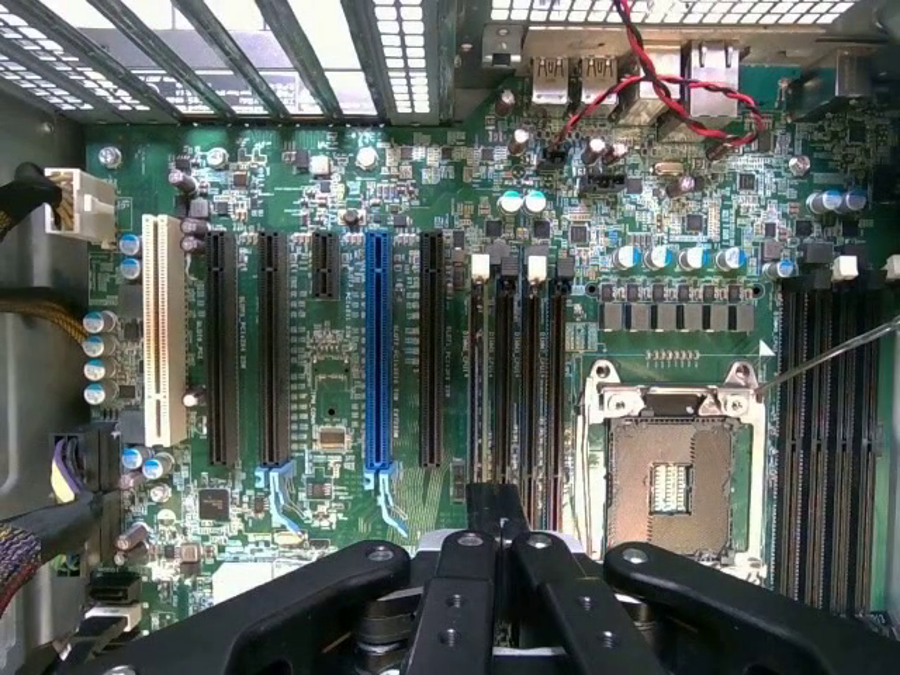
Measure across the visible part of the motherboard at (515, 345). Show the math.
True span: about 29.3 cm
Edge pixels: (91, 356), (840, 338)
Apparent span = sqrt((840 - 91)^2 + (356 - 338)^2) = 749 px
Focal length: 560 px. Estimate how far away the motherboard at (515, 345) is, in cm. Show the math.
Depth = focal length * true span / apparent span = 560 * 29.3 / 749 = 21.9 cm
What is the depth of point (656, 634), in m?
0.100
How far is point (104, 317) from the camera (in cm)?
21.1
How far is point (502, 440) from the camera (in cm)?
21.9
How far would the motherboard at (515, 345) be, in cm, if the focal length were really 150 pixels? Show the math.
Depth = focal length * true span / apparent span = 150 * 29.3 / 749 = 5.9 cm
